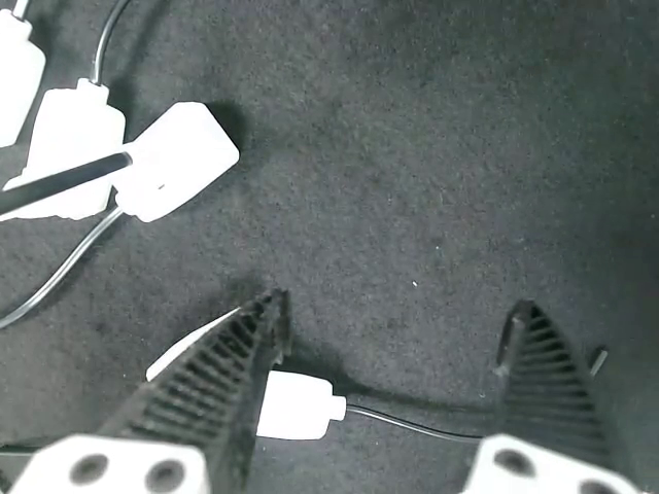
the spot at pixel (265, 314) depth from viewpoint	11.9 centimeters
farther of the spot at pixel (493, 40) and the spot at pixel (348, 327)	The spot at pixel (348, 327)
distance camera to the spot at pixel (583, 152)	17.5 centimeters
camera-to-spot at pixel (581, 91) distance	16.9 centimeters
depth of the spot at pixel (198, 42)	18.5 centimeters
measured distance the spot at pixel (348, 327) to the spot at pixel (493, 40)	12.9 centimeters
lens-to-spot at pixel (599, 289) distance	18.9 centimeters
